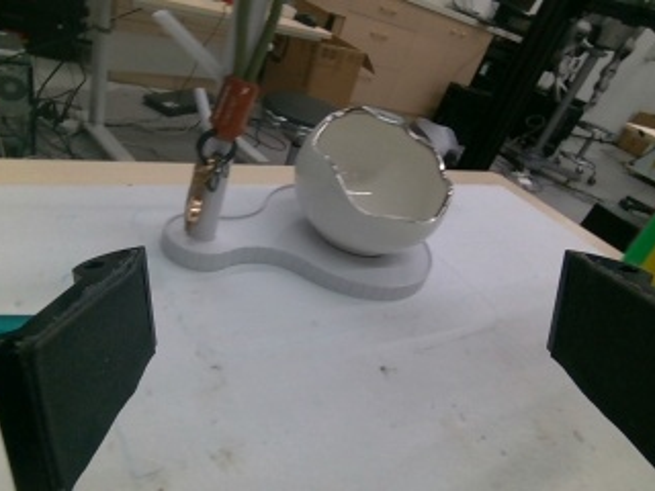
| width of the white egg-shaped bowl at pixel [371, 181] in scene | 5.0in |
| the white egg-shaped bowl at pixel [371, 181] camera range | 17.1in |
